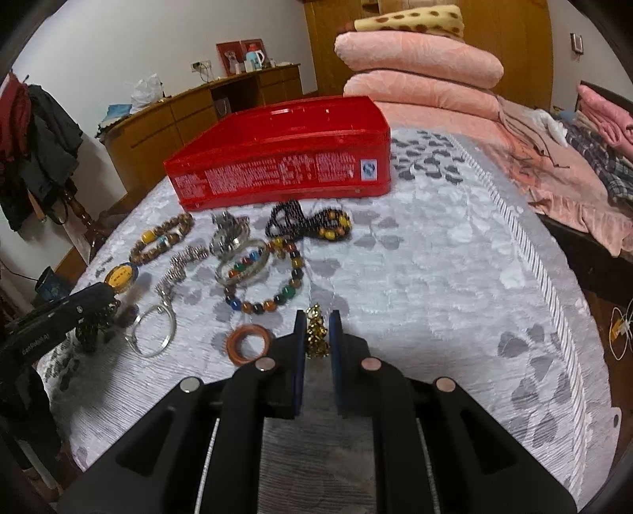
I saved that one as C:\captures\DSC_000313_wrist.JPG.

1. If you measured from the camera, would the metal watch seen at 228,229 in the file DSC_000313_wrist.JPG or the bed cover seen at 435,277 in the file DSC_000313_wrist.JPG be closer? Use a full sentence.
Looking at the metal watch seen at 228,229 in the file DSC_000313_wrist.JPG and the bed cover seen at 435,277 in the file DSC_000313_wrist.JPG, what sits nearer the lens is the bed cover.
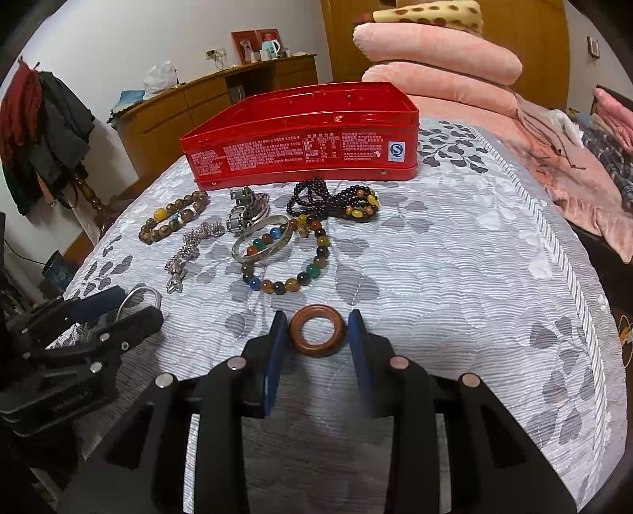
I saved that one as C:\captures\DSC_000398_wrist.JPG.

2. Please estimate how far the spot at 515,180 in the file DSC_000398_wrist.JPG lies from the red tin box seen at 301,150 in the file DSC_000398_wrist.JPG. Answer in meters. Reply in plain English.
Straight-line distance, the spot at 515,180 in the file DSC_000398_wrist.JPG to the red tin box seen at 301,150 in the file DSC_000398_wrist.JPG: 0.242 meters.
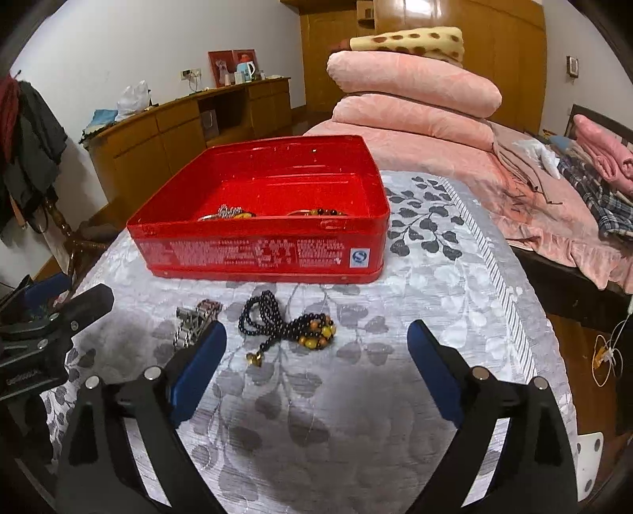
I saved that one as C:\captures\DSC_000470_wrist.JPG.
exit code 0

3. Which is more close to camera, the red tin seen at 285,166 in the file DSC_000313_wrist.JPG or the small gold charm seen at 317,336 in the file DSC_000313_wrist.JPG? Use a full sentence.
The nearer to the camera, of the red tin seen at 285,166 in the file DSC_000313_wrist.JPG and the small gold charm seen at 317,336 in the file DSC_000313_wrist.JPG, is the small gold charm.
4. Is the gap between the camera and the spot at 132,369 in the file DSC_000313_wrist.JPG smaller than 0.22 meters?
yes
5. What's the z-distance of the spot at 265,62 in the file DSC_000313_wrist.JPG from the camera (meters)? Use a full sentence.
Looking through the camera, the spot at 265,62 in the file DSC_000313_wrist.JPG is about 1.799 meters away.
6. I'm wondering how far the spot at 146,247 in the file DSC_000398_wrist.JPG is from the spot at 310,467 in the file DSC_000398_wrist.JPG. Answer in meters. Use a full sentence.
Going straight from the spot at 310,467 in the file DSC_000398_wrist.JPG to the spot at 146,247 in the file DSC_000398_wrist.JPG covers 0.233 meters.
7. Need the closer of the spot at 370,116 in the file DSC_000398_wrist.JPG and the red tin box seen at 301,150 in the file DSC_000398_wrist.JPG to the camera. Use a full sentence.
Of the spot at 370,116 in the file DSC_000398_wrist.JPG and the red tin box seen at 301,150 in the file DSC_000398_wrist.JPG, the camera is closer to the spot at 370,116 in the file DSC_000398_wrist.JPG.
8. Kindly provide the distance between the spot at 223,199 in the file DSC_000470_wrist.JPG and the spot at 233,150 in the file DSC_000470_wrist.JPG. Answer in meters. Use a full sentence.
The actual distance between the spot at 223,199 in the file DSC_000470_wrist.JPG and the spot at 233,150 in the file DSC_000470_wrist.JPG is close to 0.086 meters.
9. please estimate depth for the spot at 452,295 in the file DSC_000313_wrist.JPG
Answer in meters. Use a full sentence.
Seen from the camera, the spot at 452,295 in the file DSC_000313_wrist.JPG lies at a depth of 0.144 meters.
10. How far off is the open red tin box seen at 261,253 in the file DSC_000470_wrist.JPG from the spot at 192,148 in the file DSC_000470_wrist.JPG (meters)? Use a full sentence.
Going straight from the spot at 192,148 in the file DSC_000470_wrist.JPG to the open red tin box seen at 261,253 in the file DSC_000470_wrist.JPG covers 1.763 meters.
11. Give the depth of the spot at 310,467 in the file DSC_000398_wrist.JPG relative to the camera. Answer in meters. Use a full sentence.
The range from the camera to the spot at 310,467 in the file DSC_000398_wrist.JPG is 0.078 meters.
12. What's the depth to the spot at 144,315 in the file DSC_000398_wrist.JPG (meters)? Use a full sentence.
Looking through the camera, the spot at 144,315 in the file DSC_000398_wrist.JPG is about 0.121 meters away.
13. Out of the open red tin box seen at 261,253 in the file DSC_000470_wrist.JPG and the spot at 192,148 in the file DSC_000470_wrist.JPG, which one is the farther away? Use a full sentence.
Between the open red tin box seen at 261,253 in the file DSC_000470_wrist.JPG and the spot at 192,148 in the file DSC_000470_wrist.JPG, the greater distance from the camera belongs to the spot at 192,148 in the file DSC_000470_wrist.JPG.
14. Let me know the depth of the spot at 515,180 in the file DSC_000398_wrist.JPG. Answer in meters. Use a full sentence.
The scene depth at the spot at 515,180 in the file DSC_000398_wrist.JPG is 0.199 meters.
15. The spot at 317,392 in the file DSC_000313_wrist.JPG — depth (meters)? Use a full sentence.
The z-distance from the camera to the spot at 317,392 in the file DSC_000313_wrist.JPG is 0.116 meters.
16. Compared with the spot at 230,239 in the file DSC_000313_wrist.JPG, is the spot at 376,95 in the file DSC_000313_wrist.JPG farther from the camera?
yes
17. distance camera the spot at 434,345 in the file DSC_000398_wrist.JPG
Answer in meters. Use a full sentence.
By my estimate, the spot at 434,345 in the file DSC_000398_wrist.JPG is 0.110 meters from the camera.
